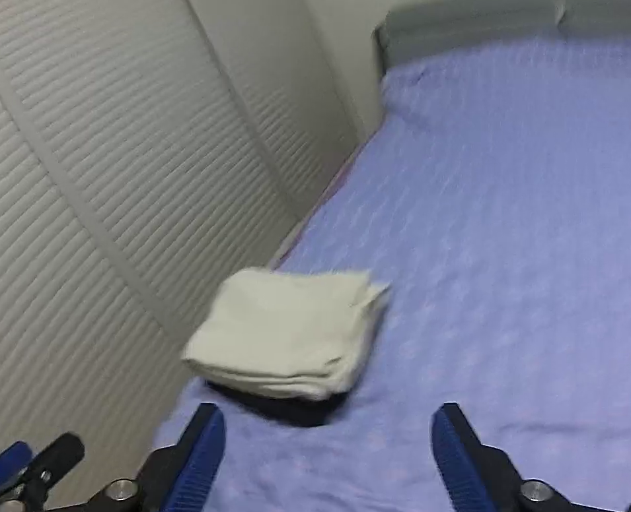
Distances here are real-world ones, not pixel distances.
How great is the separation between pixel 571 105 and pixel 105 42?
5.158ft

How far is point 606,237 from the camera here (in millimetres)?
642

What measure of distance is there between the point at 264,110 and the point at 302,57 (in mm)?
524

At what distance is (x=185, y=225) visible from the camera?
4.957ft

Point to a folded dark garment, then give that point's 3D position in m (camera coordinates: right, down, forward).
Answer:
(295, 408), at (-0.034, 0.254, 0.655)

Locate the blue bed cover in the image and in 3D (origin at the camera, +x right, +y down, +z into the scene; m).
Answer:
(587, 276), at (0.473, 0.024, 0.604)

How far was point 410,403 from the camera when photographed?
0.59m

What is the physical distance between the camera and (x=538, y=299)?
2.035 feet

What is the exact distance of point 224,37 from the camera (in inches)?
65.45

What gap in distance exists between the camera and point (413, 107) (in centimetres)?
142.3

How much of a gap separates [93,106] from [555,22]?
6.045ft

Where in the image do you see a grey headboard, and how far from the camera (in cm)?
(553,14), 133.9 cm

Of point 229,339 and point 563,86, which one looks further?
point 563,86

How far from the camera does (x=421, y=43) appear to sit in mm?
1709

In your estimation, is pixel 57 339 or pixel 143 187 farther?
pixel 143 187

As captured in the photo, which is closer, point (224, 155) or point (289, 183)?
point (224, 155)

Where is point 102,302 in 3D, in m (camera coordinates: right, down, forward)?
(-0.694, 0.137, 1.205)

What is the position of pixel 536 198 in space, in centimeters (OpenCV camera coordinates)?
(48.9, -13.9, 81.4)

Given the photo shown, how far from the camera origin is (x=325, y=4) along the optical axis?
208.1 cm

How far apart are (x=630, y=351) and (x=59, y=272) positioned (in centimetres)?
140.8
